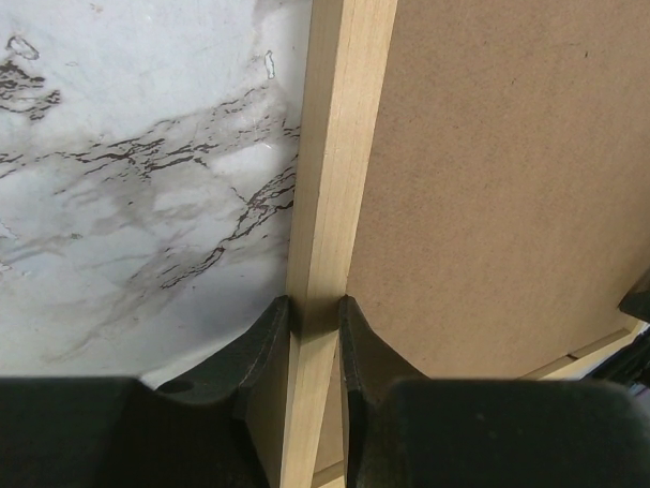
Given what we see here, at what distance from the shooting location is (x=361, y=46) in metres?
0.102

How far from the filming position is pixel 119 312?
0.401 ft

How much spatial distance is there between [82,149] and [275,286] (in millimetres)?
72

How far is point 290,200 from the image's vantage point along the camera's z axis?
0.432 ft

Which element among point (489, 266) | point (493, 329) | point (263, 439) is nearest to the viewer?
point (263, 439)

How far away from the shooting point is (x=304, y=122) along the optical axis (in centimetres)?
11.9

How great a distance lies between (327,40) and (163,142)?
0.048 m

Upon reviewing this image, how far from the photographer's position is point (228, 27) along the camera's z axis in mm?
100

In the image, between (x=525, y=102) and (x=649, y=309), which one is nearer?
(x=525, y=102)

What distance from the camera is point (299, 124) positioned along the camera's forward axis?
12.1cm

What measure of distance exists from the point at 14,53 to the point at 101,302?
6.4 centimetres

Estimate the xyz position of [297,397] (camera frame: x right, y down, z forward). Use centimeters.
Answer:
(-1.0, 5.5, 15.0)

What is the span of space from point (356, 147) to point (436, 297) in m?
0.098

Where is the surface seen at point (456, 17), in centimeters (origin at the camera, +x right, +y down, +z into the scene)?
(3.8, -6.5, 12.1)

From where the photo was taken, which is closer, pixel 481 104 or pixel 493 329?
pixel 481 104

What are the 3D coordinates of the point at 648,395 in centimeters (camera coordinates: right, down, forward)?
(35.9, 16.8, 45.0)

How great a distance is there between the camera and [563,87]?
161 mm

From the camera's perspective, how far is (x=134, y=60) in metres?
0.094

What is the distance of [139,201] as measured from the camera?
0.360 feet

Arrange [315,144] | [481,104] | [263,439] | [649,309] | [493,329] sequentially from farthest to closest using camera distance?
1. [649,309]
2. [493,329]
3. [481,104]
4. [315,144]
5. [263,439]

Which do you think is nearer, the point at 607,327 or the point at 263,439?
the point at 263,439

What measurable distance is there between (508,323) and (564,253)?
0.163 ft
